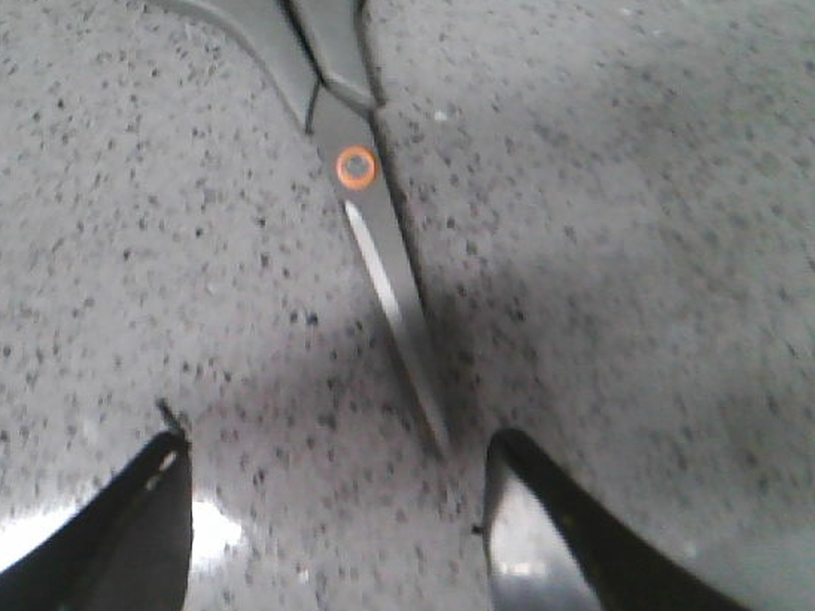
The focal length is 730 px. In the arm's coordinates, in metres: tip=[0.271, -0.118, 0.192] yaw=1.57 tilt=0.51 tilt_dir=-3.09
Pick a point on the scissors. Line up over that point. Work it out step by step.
Scissors: at (289, 5)
Going straight down, the gripper lands at: (353, 446)
Gap right in the image ≈ -0.014 m
Gap up in the image ≈ 0.122 m
Image right, in the arm's axes = (cos(yaw), sin(yaw)) = (cos(1.57), sin(1.57)) = (0.001, 1.000)
Image up, in the arm's axes = (-sin(yaw), cos(yaw)) = (-1.000, 0.001)
Move = gap right · image right + gap up · image up = -0.014 · (0.001, 1.000) + 0.122 · (-1.000, 0.001) = (-0.122, -0.014) m
Target = tip + move = (0.271, -0.118) + (-0.122, -0.014) = (0.149, -0.132) m
Length of the move = √((-0.122)² + (-0.014)²) = 0.123 m
Lined up before moving (within 0.02 m)? 0.123 ≥ 0.02, so no
